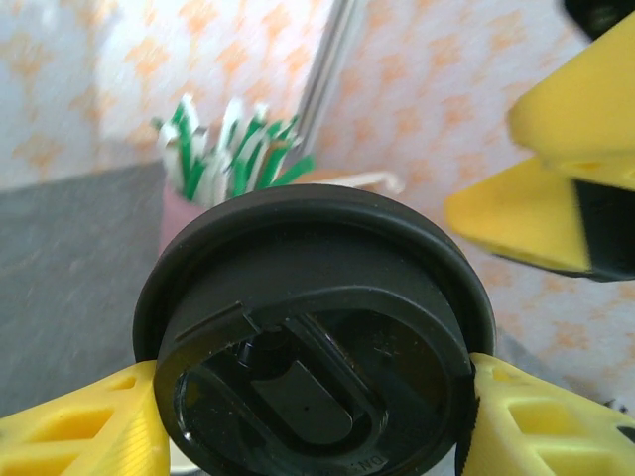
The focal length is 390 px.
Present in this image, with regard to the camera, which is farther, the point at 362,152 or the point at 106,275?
the point at 362,152

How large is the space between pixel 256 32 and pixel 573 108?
635mm

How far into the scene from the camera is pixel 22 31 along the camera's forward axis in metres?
0.419

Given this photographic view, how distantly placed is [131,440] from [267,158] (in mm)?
333

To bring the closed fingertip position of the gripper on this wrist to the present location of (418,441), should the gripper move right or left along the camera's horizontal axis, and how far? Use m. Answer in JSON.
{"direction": "right", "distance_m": 0.023}

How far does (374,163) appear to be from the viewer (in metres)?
0.766

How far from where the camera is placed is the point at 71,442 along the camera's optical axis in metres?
0.060

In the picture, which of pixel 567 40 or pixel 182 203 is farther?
pixel 567 40

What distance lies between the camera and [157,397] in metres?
0.081

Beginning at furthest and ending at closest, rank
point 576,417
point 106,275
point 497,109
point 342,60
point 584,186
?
point 342,60
point 497,109
point 106,275
point 584,186
point 576,417

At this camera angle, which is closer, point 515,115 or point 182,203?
point 515,115

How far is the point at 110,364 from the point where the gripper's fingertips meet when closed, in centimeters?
36.8

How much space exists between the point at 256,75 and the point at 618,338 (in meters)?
0.704

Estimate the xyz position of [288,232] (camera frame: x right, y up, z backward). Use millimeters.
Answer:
(-5, 1, -80)

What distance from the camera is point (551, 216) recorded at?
0.167 meters

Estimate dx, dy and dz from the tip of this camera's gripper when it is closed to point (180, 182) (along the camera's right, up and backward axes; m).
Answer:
(-0.121, 0.085, -0.259)

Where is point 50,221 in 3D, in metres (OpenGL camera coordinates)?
(-0.328, 0.022, -0.483)

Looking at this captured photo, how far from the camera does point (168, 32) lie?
0.525m

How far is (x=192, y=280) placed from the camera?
0.276 ft

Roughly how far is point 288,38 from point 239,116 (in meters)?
0.363

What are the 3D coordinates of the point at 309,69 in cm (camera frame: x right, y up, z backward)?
(-0.7, 33.0, -75.8)

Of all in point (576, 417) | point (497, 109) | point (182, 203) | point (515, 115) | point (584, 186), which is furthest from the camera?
point (497, 109)

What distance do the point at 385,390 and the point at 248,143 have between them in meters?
0.333

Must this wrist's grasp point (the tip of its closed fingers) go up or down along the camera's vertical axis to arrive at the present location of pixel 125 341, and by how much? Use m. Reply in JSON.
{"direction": "down", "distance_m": 0.073}

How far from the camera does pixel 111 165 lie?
59.4 cm

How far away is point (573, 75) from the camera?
0.081 metres

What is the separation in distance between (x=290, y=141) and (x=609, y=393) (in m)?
0.621
